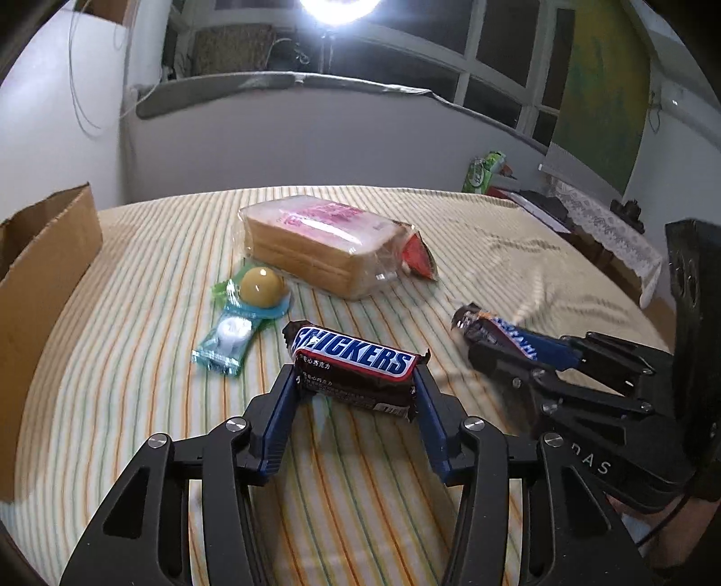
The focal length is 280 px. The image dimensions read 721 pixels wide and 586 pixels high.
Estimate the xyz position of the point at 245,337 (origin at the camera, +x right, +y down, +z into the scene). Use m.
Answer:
(-0.056, 0.018, 0.132)

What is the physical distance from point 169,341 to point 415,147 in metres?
0.849

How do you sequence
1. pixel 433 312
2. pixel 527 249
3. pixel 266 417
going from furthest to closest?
1. pixel 527 249
2. pixel 433 312
3. pixel 266 417

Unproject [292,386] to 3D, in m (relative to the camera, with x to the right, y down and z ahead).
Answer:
(-0.025, 0.033, 0.102)

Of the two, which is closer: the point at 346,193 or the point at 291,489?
the point at 291,489

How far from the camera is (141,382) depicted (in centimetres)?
10.2

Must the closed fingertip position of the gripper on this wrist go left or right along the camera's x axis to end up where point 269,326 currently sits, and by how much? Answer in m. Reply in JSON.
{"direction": "left", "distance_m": 0.048}

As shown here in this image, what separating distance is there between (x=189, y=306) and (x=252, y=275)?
4.6 cm

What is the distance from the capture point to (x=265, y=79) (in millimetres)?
486

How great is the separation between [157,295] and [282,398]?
0.414 feet

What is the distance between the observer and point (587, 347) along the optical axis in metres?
0.125

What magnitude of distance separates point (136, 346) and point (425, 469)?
0.158m

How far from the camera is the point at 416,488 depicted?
0.302ft

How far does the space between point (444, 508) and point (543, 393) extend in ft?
0.210

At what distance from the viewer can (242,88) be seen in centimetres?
48.3

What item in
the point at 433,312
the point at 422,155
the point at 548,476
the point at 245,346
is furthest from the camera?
the point at 422,155

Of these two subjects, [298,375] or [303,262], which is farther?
[303,262]

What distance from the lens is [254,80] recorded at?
1.564 ft

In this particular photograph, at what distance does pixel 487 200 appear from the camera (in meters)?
0.408

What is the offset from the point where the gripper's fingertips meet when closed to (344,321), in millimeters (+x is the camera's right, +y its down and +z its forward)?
(-6, -23, 30)

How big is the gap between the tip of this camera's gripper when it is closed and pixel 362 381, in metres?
0.027

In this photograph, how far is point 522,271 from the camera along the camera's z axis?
250 mm

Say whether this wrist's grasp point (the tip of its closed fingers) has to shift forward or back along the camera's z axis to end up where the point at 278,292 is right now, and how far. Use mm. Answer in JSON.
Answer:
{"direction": "forward", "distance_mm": 23}

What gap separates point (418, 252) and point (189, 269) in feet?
0.544

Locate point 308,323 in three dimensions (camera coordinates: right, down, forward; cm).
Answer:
(-2.1, 1.0, 12.3)

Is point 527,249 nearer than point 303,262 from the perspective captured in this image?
No

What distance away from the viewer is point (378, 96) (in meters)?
0.606
